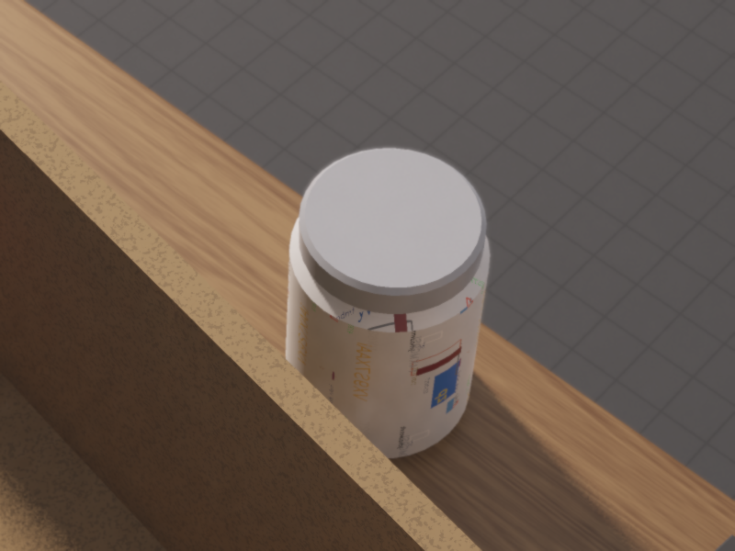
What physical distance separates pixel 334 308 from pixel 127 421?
8.3cm

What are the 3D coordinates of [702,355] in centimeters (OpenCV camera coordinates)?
(25.6, 6.1, 168.6)

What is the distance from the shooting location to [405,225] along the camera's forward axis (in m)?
0.784

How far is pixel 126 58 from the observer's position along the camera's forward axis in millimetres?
1840

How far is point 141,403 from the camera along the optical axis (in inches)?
29.82

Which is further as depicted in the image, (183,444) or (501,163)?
(501,163)

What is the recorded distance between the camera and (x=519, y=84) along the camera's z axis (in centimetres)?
184.5

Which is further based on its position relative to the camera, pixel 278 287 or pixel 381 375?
pixel 278 287

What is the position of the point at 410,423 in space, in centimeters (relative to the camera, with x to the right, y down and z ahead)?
(1.6, 5.6, 83.1)

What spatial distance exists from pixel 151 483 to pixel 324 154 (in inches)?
39.71

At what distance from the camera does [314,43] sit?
186.0 centimetres

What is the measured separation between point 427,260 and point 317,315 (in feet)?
0.152

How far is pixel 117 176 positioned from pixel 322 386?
0.539 ft

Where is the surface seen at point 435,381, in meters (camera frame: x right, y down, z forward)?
(0.025, 0.039, 0.815)

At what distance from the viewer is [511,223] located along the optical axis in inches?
69.08

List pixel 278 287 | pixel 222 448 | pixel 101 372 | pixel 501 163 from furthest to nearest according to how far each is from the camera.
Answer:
pixel 501 163 → pixel 278 287 → pixel 101 372 → pixel 222 448

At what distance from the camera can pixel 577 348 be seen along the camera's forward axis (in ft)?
5.527

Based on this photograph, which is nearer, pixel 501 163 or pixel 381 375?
pixel 381 375

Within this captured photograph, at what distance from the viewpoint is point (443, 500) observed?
0.845m

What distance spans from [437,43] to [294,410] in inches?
48.45

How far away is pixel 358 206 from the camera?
31.04 inches

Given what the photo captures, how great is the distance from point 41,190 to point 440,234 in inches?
5.74

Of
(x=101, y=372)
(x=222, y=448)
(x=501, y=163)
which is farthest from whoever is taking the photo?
(x=501, y=163)
